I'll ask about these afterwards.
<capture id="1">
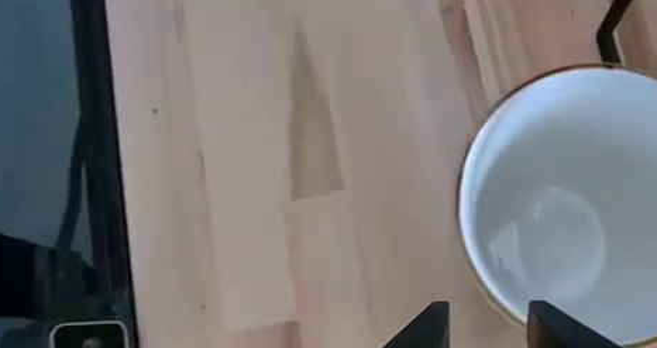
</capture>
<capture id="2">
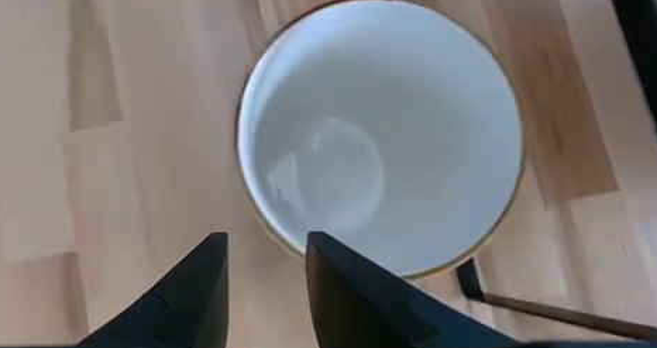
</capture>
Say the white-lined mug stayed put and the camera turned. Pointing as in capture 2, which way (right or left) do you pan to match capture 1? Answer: Left
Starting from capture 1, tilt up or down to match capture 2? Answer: Down
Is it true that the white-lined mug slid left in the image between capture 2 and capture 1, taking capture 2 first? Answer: No
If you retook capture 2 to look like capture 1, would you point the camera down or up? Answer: Up
